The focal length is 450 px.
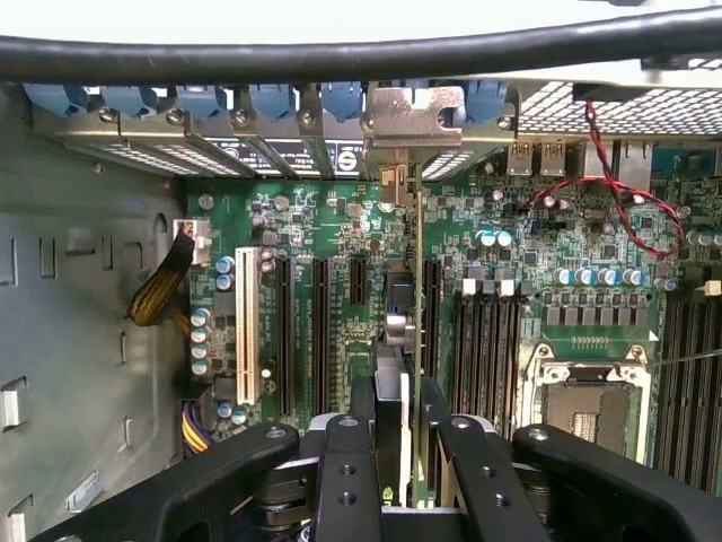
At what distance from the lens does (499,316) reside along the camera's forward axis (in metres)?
0.251

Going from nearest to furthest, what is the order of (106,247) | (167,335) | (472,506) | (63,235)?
(472,506)
(63,235)
(106,247)
(167,335)

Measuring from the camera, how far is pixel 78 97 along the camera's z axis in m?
0.126

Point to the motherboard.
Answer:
(340, 226)

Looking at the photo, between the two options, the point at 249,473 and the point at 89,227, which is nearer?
the point at 249,473

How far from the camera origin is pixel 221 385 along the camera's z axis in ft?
0.822

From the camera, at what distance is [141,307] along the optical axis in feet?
0.602

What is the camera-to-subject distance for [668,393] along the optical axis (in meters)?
0.258

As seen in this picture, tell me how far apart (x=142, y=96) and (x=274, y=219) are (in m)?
0.128

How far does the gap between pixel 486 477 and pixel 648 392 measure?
0.753 feet

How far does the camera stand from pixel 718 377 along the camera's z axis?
0.257m

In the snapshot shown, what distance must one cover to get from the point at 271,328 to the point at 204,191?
8.5cm

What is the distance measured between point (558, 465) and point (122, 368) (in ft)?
0.585

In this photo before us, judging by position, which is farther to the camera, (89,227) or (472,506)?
(89,227)

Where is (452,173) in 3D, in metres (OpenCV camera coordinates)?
(0.045, -0.049, 0.213)

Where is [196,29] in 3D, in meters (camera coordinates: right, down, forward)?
(-0.033, -0.050, 0.090)

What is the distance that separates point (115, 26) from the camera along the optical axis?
0.089m

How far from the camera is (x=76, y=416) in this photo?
0.162 meters
